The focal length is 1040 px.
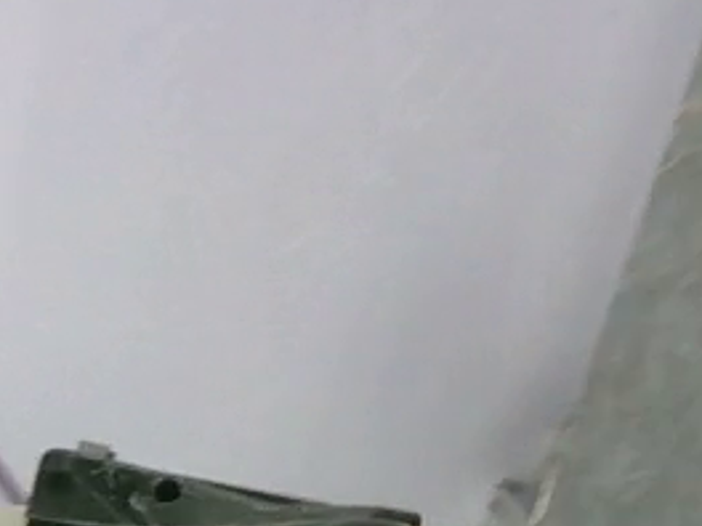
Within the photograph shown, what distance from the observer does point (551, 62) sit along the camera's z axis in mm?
757

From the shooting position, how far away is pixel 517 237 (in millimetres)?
782

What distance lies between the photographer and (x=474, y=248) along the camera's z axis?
2.555ft

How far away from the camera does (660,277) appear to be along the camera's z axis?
660 millimetres

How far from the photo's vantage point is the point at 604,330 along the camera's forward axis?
71.6 centimetres

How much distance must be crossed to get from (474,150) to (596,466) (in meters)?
0.245

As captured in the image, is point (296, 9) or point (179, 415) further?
point (179, 415)

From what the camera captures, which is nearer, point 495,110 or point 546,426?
point 495,110

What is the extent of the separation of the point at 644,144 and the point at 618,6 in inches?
3.99

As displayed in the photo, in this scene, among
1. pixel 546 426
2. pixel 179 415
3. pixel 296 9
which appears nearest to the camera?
pixel 296 9

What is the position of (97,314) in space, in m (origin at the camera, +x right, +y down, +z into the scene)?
(-0.172, 0.038, 0.744)

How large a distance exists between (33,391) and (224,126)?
8.92 inches

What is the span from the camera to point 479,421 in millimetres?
811

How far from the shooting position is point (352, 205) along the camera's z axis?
75.8cm

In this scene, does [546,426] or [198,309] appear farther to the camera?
[546,426]

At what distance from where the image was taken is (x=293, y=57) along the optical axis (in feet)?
2.391

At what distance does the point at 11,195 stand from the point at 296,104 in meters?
0.193

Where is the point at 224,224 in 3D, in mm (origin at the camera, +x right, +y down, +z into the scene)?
(-85, -25, 746)

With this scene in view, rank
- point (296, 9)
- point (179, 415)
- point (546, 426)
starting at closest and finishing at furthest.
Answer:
point (296, 9) → point (179, 415) → point (546, 426)

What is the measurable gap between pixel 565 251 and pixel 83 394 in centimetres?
36.6

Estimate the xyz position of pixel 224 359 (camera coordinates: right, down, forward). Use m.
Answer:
(-0.089, 0.071, 0.767)

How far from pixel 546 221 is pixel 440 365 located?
5.33 inches

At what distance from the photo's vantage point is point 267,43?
2.378 feet
